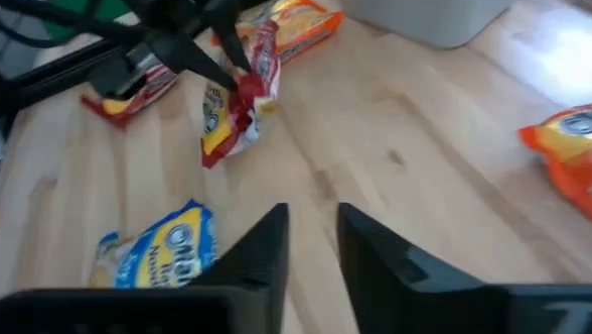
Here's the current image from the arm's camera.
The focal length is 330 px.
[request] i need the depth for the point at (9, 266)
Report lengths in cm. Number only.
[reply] 32.2
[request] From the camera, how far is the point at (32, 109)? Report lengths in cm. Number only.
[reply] 49.7
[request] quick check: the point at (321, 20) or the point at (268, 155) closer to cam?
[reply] point at (268, 155)
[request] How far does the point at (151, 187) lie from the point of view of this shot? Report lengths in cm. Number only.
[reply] 34.0
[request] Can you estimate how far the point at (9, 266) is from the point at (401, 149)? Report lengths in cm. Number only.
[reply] 40.1
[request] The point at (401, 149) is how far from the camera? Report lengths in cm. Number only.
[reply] 29.5
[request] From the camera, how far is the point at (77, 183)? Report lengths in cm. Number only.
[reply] 37.2
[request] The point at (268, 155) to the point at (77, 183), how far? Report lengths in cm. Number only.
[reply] 23.3
